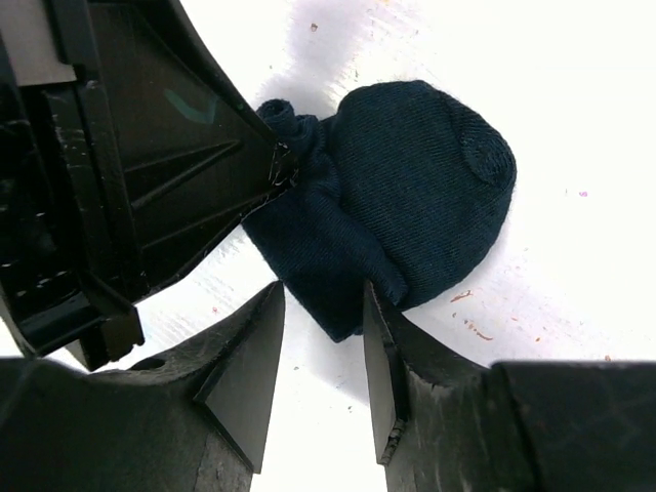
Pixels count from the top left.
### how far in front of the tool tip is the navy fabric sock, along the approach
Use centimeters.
2.5 centimeters

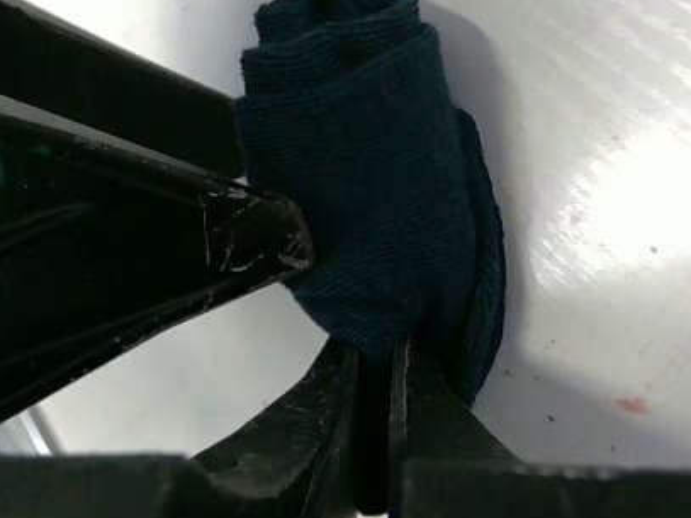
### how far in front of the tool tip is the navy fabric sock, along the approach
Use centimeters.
1.0 centimeters

